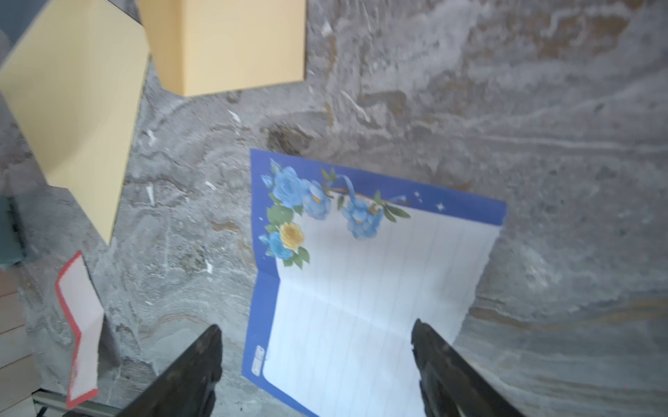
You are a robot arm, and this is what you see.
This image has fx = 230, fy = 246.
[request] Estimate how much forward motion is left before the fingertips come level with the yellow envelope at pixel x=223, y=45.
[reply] 14.3cm
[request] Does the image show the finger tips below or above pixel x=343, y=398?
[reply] above
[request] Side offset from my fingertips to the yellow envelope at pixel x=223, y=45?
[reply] 7.4cm to the left
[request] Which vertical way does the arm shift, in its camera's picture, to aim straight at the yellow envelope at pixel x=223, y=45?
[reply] up
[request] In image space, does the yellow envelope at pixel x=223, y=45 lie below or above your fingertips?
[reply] above
